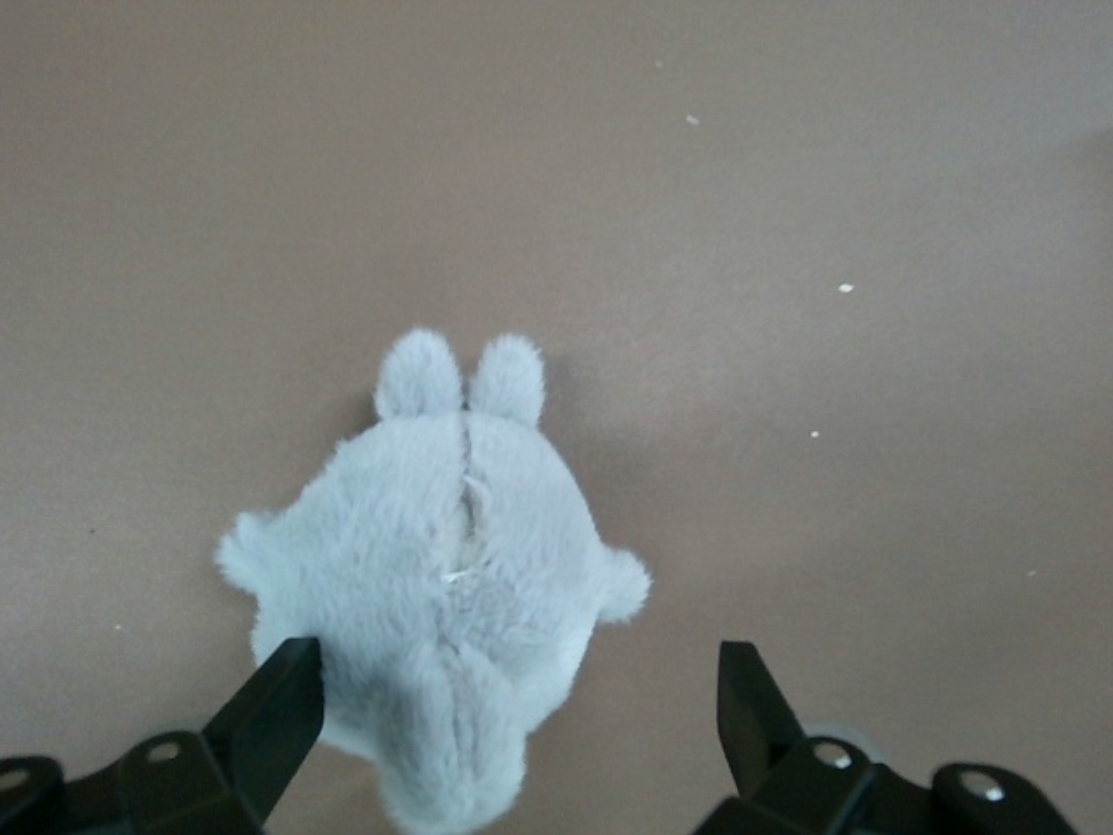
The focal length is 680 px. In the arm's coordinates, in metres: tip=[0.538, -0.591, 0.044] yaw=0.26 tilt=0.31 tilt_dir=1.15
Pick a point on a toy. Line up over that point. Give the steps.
Toy: at (444, 576)
Going straight down, the gripper lands at: (519, 679)
Gap right in the picture ≈ -0.019 m
Gap up in the picture ≈ 0.027 m
Picture right, in the arm's axes = (cos(yaw), sin(yaw)) = (cos(0.26), sin(0.26)) = (0.966, 0.257)
Picture up, in the arm's axes = (-sin(yaw), cos(yaw)) = (-0.257, 0.966)
Move = gap right · picture right + gap up · picture up = -0.019 · (0.966, 0.257) + 0.027 · (-0.257, 0.966) = (-0.025, 0.021) m
Goal = tip + move = (0.538, -0.591) + (-0.025, 0.021) = (0.513, -0.570) m
Length of the move = √((-0.025)² + 0.021²) = 0.033 m
Lined up before the move (within 0.02 m)? 0.033 ≥ 0.02, so no
